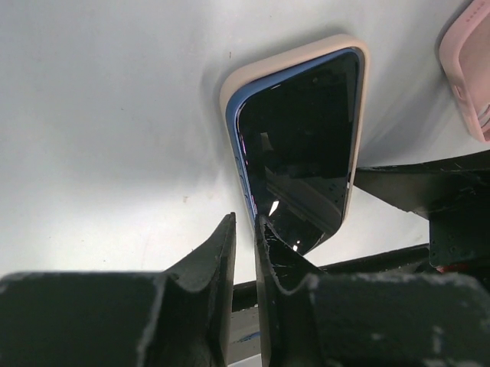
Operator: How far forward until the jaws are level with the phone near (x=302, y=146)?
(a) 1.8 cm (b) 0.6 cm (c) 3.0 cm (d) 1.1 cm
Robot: (c)
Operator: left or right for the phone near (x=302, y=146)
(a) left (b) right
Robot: (b)
